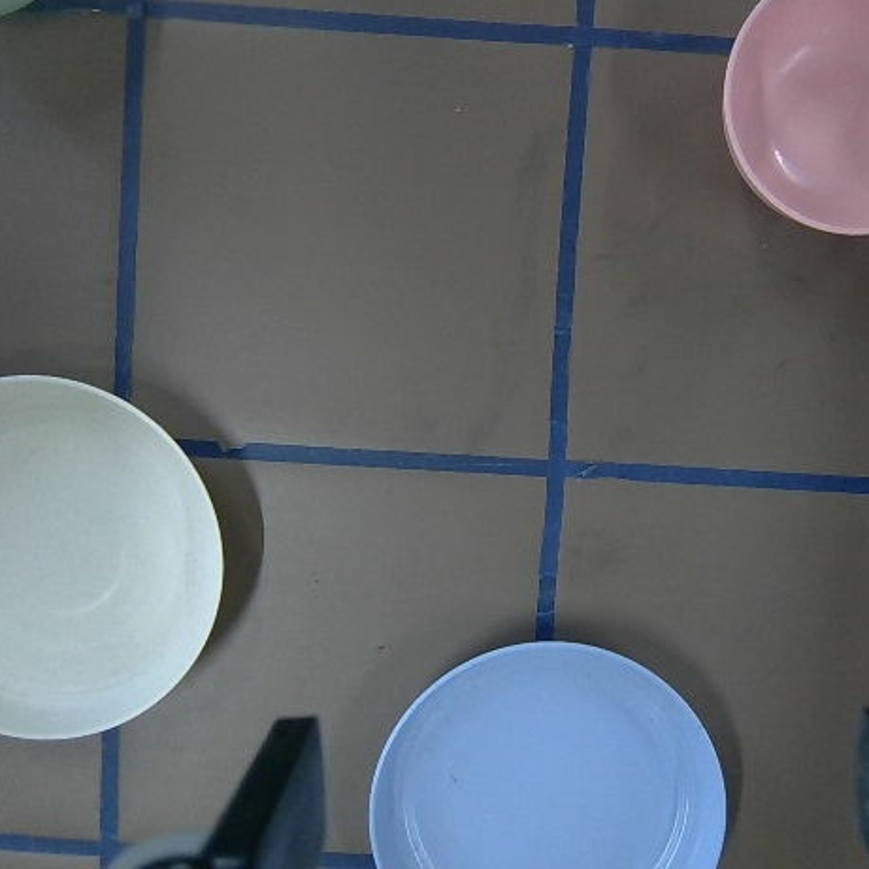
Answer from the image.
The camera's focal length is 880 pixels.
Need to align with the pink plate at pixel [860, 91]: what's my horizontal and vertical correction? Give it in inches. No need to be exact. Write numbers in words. Right by seven inches, then up by eight inches
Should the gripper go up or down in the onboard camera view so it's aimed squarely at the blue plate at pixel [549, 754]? Down
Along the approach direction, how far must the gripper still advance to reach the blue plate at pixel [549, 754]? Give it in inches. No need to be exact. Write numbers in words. Thirteen inches
